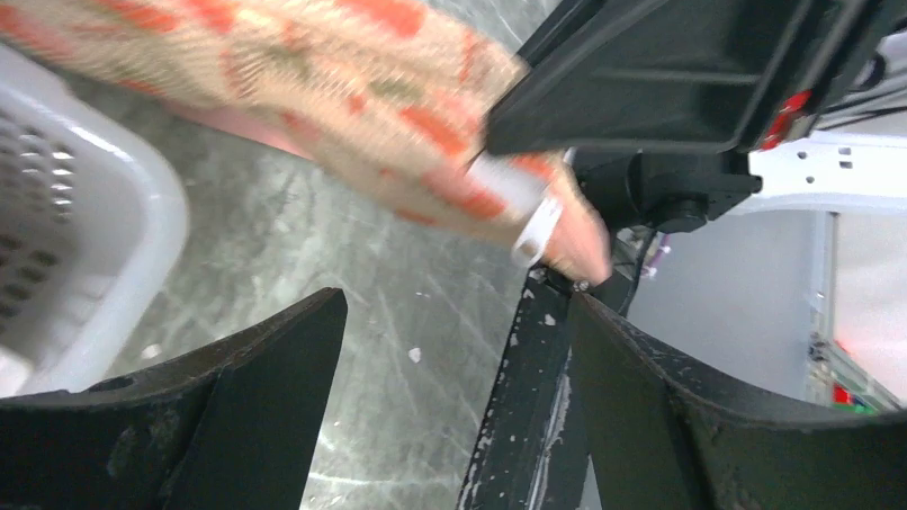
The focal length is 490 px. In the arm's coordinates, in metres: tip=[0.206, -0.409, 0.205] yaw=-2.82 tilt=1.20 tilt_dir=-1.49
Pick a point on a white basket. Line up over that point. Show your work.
White basket: pixel (93, 211)
Going straight down, the gripper lands at: (307, 331)
Error right in the picture ≈ -0.111 m
Error up in the picture ≈ 0.043 m
Picture right, in the arm's axes = (cos(yaw), sin(yaw)) = (cos(-2.82), sin(-2.82)) = (-0.949, -0.316)
Picture up, in the arm's axes = (-sin(yaw), cos(yaw)) = (0.316, -0.949)
Move = error right × picture right + error up × picture up = -0.111 × (-0.949, -0.316) + 0.043 × (0.316, -0.949) = (0.119, -0.006) m
Goal = tip + move = (0.206, -0.409) + (0.119, -0.006) = (0.325, -0.415) m
Length of the move = √(0.119² + (-0.006)²) = 0.119 m
Lined up to begin with (within 0.02 m)? 0.119 ≥ 0.02, so no
